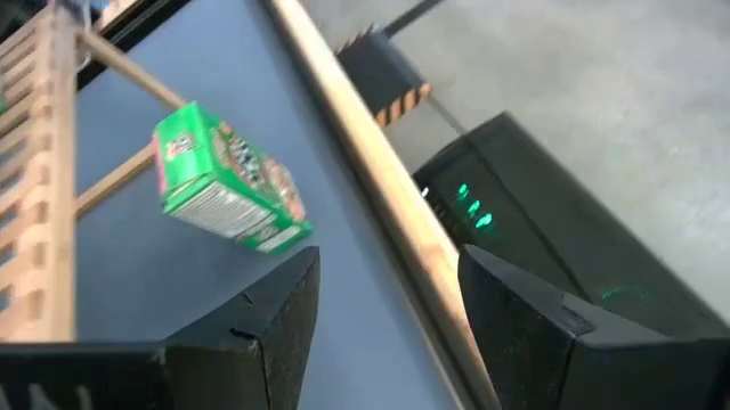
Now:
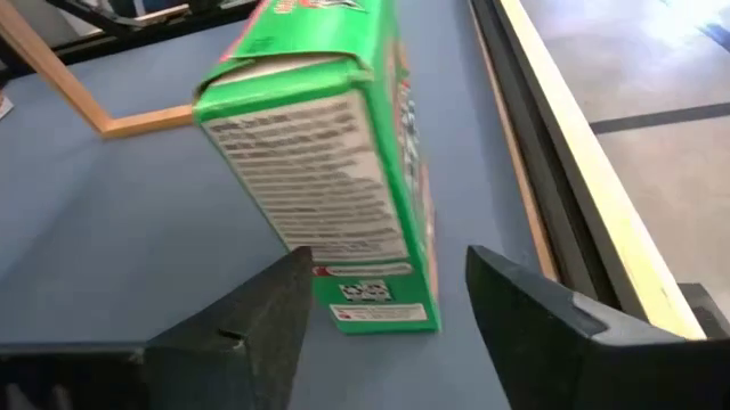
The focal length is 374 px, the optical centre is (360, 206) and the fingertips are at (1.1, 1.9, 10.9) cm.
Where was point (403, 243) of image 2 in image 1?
[264, 209]
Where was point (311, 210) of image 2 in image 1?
[223, 218]
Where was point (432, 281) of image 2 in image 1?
[298, 215]
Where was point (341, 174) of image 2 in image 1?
[225, 203]
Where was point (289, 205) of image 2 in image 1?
[214, 221]
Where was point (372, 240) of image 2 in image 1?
[252, 216]
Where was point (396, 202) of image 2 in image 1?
[252, 198]
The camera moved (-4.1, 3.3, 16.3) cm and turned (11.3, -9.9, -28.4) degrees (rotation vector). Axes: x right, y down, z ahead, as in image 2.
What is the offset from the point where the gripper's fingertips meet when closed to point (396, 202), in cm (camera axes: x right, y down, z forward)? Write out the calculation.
Match in image 1: (252, 198)
Lens distortion: small
Corrected for the turn = (252, 198) rotated by (-11.3, 9.9, 28.4) degrees = (315, 235)
Parallax in x = 315 - 396 = -81 px
Pixels from centre = 315 - 360 = -45 px
Depth = (focal length * move right - pixels from centre * move ahead) / parallax = (374 * (-4.1) - (-45) * 16.3) / (-81) = (-1533.4 - (-733.5)) / (-81) = -799.9 / (-81) = 9.9 cm
Right of the camera = (x - centre x) * depth / focal length = (396 - 360) * 9.9 / 374 = 1.0 cm
Down from the camera = (y - centre y) * depth / focal length = (202 - 206) * 9.9 / 374 = -0.1 cm
Offset = (right, down, depth) - fingertips = (1.0, -0.1, 9.9) - (1.1, 1.9, 10.9) = (-0.1, -2.0, -1.0) cm
Between the fingers? no
